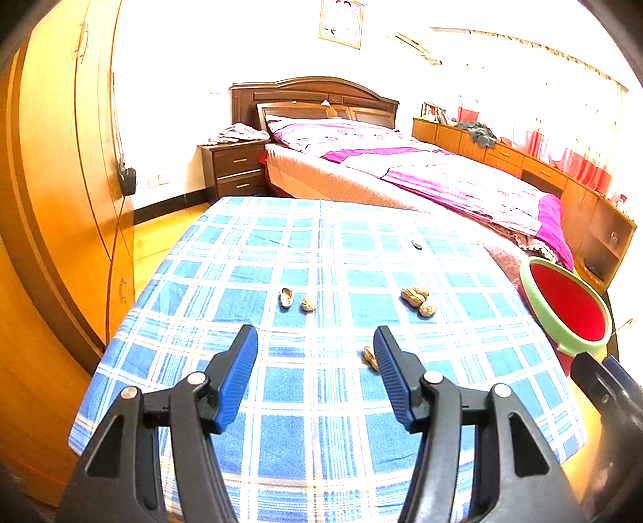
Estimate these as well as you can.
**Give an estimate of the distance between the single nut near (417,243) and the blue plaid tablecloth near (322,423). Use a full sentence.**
The blue plaid tablecloth near (322,423) lies at a distance from the single nut near (417,243) of about 0.33m.

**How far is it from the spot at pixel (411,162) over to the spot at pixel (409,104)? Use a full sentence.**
The vector from the spot at pixel (411,162) to the spot at pixel (409,104) has a length of 2.32m.

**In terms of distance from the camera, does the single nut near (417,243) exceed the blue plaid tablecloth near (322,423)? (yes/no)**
yes

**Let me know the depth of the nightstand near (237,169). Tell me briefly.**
The nightstand near (237,169) is at a depth of 1.60m.

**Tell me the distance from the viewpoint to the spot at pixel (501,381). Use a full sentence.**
Seen from the camera, the spot at pixel (501,381) lies at a depth of 0.19m.

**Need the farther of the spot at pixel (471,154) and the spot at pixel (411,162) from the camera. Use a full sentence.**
From the camera's viewpoint, the farther of the spot at pixel (471,154) and the spot at pixel (411,162) is the spot at pixel (471,154).

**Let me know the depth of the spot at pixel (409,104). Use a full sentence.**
The camera is separated from the spot at pixel (409,104) by 2.77m.

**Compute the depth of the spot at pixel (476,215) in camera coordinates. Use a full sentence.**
The camera is separated from the spot at pixel (476,215) by 0.76m.

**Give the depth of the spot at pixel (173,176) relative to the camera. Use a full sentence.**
The distance from the camera to the spot at pixel (173,176) is 1.61m.

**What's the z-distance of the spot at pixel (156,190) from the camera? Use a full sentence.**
The distance between the lens and the spot at pixel (156,190) is 1.58m.

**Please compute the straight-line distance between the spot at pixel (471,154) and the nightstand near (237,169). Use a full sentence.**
Measured point to point, the spot at pixel (471,154) and the nightstand near (237,169) are 2.78m apart.

